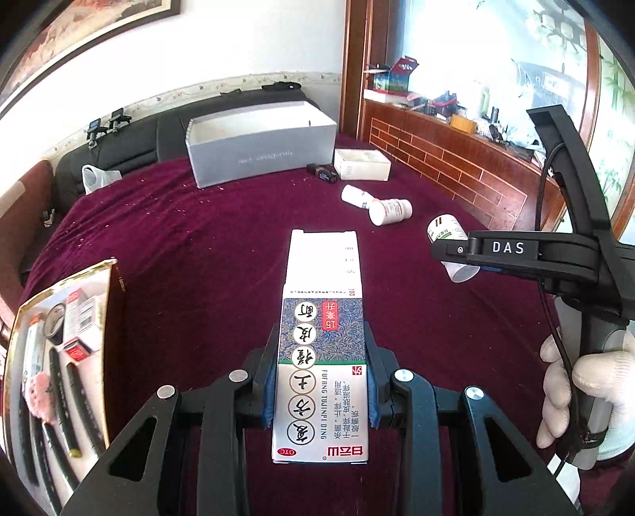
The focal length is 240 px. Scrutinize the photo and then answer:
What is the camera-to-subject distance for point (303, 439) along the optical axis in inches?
2.89

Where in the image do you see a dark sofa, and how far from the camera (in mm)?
[131, 147], 941 mm

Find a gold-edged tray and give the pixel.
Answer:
[60, 357]

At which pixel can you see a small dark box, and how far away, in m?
(324,172), 0.435 m

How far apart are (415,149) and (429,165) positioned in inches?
4.32

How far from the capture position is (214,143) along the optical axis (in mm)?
352

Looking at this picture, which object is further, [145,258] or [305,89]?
[305,89]

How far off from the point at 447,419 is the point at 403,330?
16.6cm

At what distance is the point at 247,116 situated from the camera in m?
0.482

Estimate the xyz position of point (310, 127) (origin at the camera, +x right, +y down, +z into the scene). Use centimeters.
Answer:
(-1.5, -26.6, 40.1)

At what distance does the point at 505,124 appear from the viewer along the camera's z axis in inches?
24.52

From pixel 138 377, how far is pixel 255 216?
0.877 feet

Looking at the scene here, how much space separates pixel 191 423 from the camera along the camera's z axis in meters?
0.062

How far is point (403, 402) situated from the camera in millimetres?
68

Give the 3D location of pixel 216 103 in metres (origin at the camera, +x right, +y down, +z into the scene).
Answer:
(-0.609, -0.985, 1.107)

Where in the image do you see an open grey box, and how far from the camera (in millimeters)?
[258, 147], 394 millimeters

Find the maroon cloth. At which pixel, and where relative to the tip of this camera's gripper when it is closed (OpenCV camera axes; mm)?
(199,246), offset (-159, -65, 166)

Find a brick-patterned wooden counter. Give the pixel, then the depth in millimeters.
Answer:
[449,163], 838 millimeters

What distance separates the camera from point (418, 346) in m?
0.209

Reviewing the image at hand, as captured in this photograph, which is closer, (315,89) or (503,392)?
(503,392)

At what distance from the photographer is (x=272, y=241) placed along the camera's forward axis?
1.012 ft

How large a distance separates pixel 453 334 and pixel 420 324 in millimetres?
40
